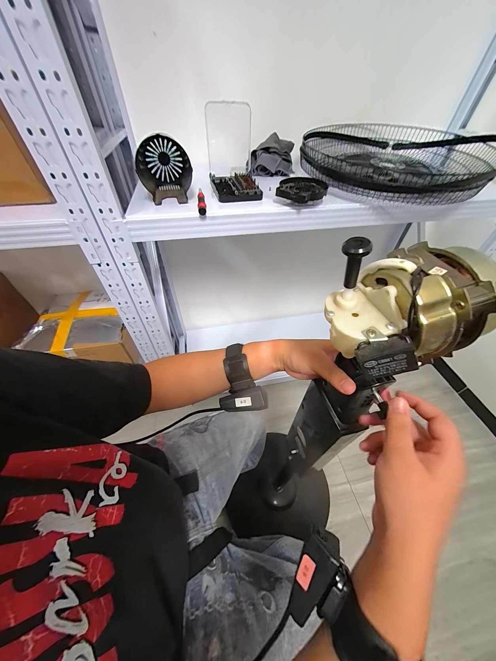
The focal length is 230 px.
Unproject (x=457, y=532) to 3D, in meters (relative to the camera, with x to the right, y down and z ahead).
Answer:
(0.757, 0.731, 0.819)

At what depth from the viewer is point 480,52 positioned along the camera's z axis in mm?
698

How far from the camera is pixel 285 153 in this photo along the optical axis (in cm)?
70.0

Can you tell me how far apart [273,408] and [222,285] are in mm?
688

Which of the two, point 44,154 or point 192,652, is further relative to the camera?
point 44,154

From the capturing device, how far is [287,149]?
71.4cm

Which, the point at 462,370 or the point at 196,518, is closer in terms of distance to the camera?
the point at 196,518

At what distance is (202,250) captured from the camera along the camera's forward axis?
3.383ft

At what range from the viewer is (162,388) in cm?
33.1

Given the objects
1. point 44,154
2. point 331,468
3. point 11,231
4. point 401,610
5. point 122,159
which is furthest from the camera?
point 331,468

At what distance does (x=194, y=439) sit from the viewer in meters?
0.516

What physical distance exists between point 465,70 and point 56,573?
1478mm

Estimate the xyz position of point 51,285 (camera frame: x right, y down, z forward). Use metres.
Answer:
(-0.832, -0.190, 0.957)

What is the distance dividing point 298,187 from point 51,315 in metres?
0.998

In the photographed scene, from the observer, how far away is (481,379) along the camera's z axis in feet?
3.729

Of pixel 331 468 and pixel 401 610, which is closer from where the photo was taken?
pixel 401 610

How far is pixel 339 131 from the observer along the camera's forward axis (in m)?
0.788

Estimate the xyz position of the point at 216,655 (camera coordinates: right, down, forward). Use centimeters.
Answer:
(-4.4, 45.4, 31.6)

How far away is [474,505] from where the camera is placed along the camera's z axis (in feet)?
2.807

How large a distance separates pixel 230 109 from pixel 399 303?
647 millimetres

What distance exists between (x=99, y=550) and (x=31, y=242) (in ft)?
1.881

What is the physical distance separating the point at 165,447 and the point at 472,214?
1.033m

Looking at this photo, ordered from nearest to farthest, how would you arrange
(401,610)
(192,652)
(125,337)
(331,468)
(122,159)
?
(401,610) < (192,652) < (122,159) < (125,337) < (331,468)
